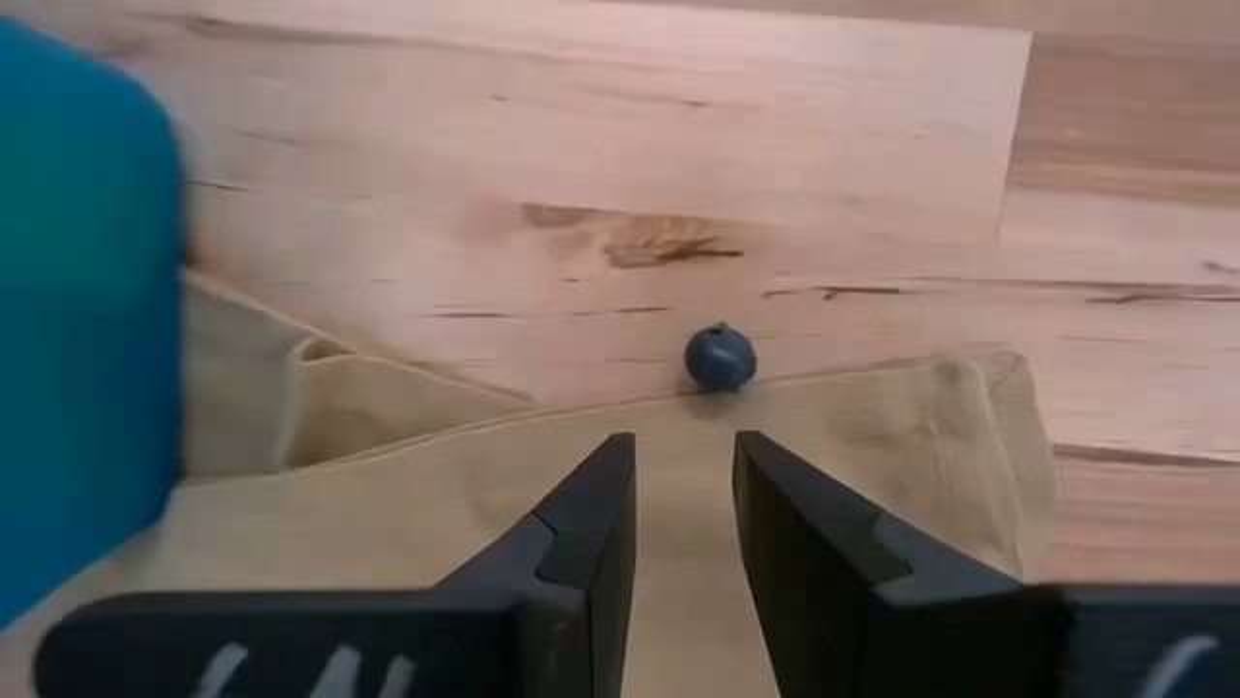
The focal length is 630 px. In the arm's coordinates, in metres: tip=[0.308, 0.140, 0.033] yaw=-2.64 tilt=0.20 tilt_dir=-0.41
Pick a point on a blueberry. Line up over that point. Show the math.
Blueberry: at (717, 359)
Going straight down, the gripper lands at: (699, 401)
Error right in the image ≈ 0.004 m
Error up in the image ≈ 0.010 m
Image right, in the arm's axes = (cos(yaw), sin(yaw)) = (cos(-2.64), sin(-2.64)) = (-0.877, -0.481)
Image up, in the arm's axes = (-sin(yaw), cos(yaw)) = (0.481, -0.877)
Move = error right × image right + error up × image up = 0.004 × (-0.877, -0.481) + 0.010 × (0.481, -0.877) = (0.001, -0.011) m
Target = tip + move = (0.308, 0.140) + (0.001, -0.011) = (0.309, 0.129) m
Distance to move = √(0.001² + (-0.011)²) = 0.011 m
Already lined up (within 0.02 m)? 0.011 < 0.02, so yes
